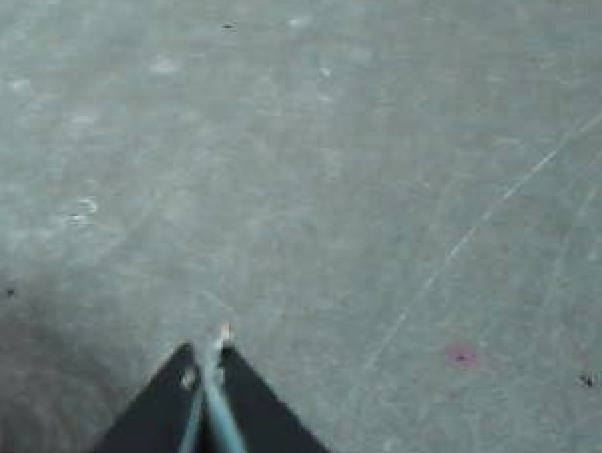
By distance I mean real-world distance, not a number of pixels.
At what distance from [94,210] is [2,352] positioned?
0.273 feet

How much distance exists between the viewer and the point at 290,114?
0.427 metres

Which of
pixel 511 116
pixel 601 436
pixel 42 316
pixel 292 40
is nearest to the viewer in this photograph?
pixel 601 436

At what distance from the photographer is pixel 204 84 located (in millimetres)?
452

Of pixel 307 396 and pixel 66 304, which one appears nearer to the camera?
pixel 307 396

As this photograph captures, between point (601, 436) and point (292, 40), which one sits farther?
point (292, 40)

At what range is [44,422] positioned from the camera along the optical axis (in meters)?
0.277

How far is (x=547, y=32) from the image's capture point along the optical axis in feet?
1.623

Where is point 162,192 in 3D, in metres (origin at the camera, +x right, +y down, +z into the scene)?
(-0.058, -0.014, 0.376)

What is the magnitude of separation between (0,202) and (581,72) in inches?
11.22

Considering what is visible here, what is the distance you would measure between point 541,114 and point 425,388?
7.20 inches

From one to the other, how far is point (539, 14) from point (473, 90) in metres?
0.101

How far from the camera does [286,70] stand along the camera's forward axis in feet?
1.521

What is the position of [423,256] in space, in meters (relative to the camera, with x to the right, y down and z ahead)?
(0.045, 0.011, 0.341)

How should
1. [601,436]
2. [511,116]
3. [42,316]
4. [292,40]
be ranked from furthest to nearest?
[292,40] → [511,116] → [42,316] → [601,436]

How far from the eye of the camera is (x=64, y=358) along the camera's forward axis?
0.977ft

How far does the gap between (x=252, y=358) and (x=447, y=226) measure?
103 mm

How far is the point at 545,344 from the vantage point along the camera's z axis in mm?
306

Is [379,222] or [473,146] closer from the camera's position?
[379,222]

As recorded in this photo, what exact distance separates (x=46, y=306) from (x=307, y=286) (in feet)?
0.311

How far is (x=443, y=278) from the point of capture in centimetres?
33.2

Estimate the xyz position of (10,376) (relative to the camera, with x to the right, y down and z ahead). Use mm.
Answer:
(-96, 50, 292)

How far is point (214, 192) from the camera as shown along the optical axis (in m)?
0.376
